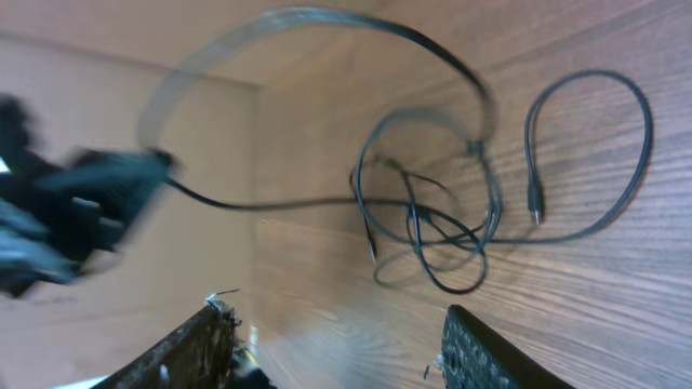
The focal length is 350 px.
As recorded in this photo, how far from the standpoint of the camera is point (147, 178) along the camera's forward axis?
0.259 meters

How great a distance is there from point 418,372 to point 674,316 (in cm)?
30.5

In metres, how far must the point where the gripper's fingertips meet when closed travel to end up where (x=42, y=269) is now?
0.299

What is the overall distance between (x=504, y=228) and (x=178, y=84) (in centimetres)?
89.5

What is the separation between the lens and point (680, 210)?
26.3 cm

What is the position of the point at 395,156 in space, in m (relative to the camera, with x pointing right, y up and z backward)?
(0.079, 0.055, -0.532)

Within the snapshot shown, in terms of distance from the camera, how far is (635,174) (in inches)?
11.25

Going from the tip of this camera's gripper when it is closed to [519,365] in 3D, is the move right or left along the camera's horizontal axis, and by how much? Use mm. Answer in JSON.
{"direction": "right", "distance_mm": 32}

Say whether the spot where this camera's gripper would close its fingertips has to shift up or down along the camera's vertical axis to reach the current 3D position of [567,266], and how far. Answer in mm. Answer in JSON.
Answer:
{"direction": "down", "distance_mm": 35}

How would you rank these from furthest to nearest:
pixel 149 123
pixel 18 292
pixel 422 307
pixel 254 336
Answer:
pixel 254 336, pixel 149 123, pixel 422 307, pixel 18 292

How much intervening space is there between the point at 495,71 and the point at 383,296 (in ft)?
1.160

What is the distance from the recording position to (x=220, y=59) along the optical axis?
81.9 cm

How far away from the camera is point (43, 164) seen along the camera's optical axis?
0.247m

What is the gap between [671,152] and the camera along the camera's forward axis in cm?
26.8

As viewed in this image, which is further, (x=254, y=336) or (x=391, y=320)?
(x=254, y=336)

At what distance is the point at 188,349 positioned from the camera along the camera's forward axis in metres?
0.068

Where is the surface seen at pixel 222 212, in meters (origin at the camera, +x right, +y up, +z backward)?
(-0.346, -0.057, -1.004)

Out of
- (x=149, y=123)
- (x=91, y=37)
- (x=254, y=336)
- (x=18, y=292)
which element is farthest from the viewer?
(x=254, y=336)

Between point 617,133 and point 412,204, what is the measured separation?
253mm

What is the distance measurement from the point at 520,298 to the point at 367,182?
0.971ft

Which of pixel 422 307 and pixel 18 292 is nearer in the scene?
pixel 18 292

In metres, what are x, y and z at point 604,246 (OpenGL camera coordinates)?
(0.228, -0.047, -0.303)

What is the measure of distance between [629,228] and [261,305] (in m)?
0.892

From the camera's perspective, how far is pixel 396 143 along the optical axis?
53.0 centimetres

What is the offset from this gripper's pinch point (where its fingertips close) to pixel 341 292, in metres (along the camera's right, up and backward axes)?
(-0.003, -0.149, -0.554)

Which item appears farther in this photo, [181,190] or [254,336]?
[254,336]

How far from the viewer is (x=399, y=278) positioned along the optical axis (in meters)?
0.518
